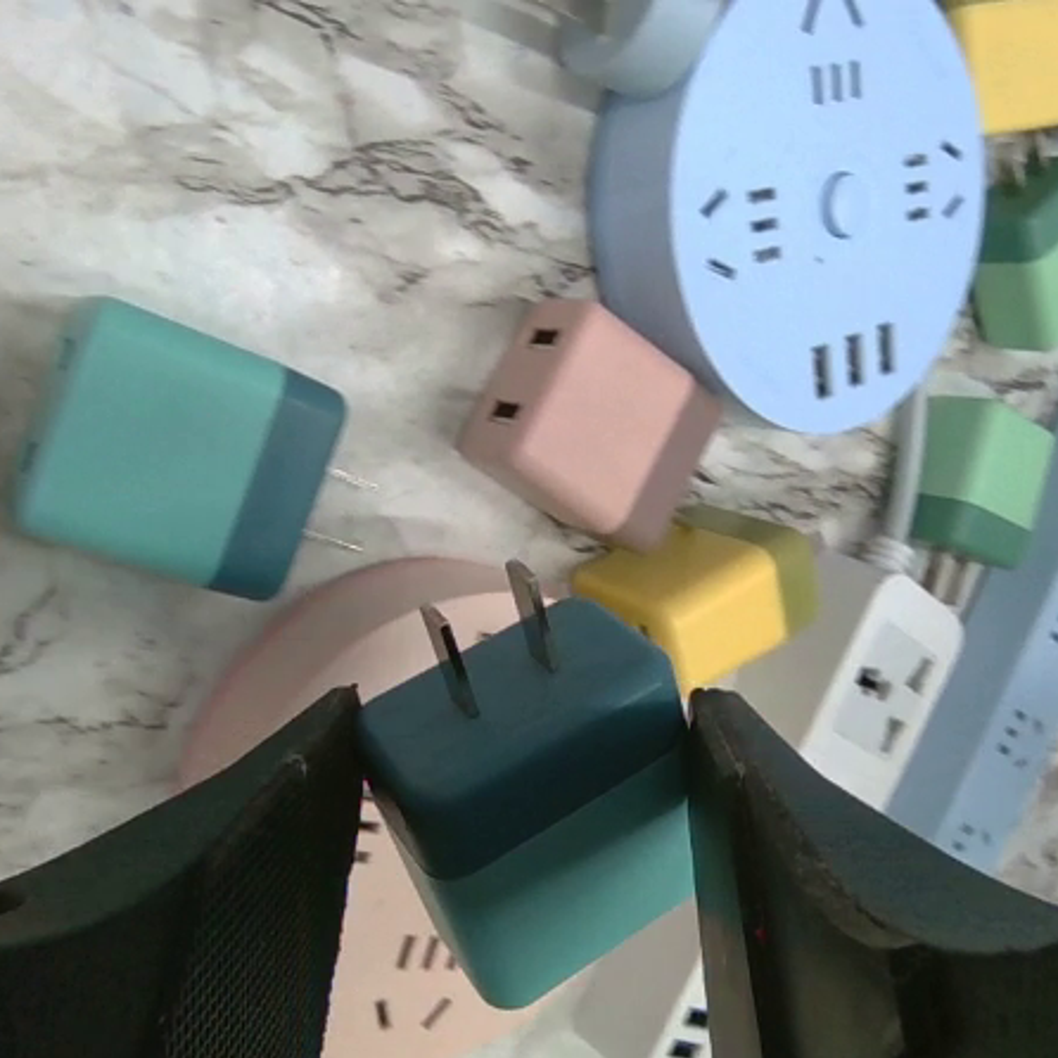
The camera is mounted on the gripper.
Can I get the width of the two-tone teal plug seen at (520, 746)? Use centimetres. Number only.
4.0
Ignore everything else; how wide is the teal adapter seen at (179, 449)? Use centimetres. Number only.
4.5
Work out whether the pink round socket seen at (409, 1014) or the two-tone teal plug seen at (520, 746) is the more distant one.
pink round socket
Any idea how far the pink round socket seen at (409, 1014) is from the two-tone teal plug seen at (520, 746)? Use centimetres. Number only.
12.1
